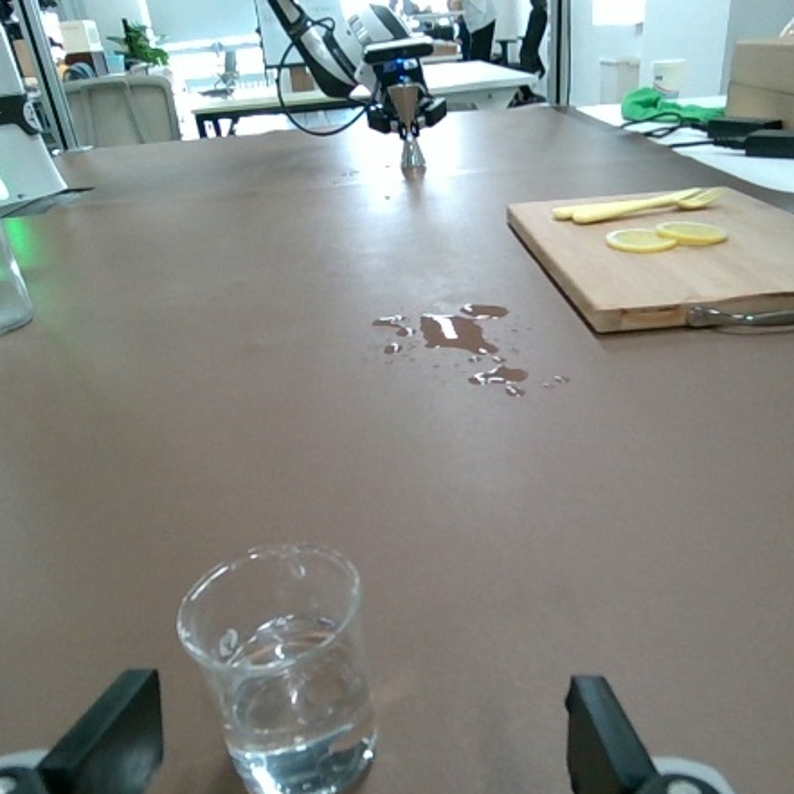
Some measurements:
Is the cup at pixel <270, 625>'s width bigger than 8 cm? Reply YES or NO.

NO

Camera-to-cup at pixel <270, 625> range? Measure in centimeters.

23.0

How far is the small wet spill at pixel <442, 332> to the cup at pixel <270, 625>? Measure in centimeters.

30.4

